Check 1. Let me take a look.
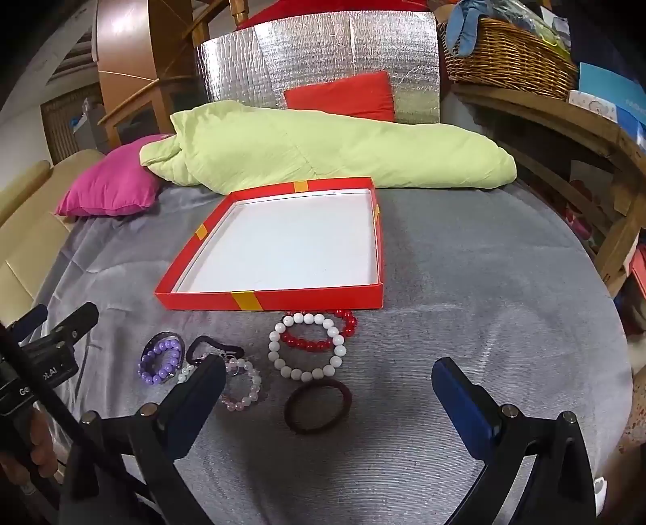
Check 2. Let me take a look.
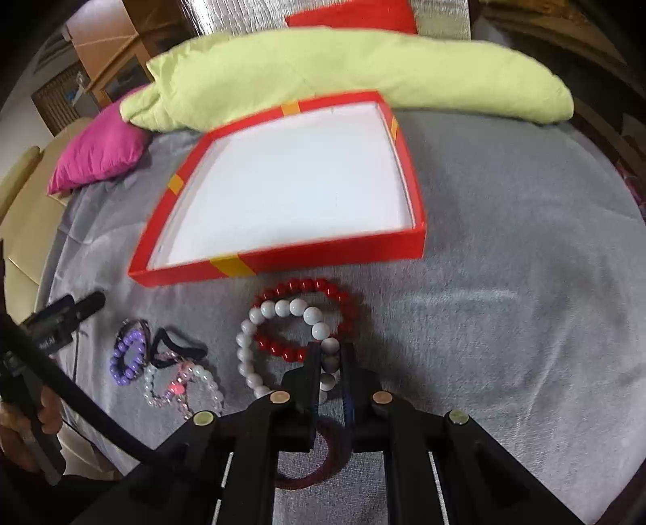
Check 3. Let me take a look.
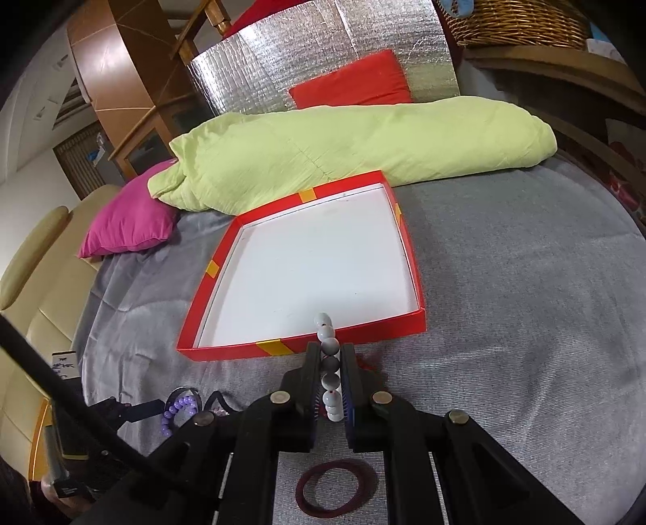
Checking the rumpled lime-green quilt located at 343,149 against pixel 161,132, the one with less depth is the rumpled lime-green quilt located at 343,149.
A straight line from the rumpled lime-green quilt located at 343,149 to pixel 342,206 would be 10 centimetres long.
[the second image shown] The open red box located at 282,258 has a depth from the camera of 16 centimetres.
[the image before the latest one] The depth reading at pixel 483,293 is 13 centimetres.
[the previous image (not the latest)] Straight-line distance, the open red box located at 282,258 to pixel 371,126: 21 centimetres.
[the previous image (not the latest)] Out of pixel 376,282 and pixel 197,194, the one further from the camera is pixel 197,194.
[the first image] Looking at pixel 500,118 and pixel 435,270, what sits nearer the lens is pixel 435,270.
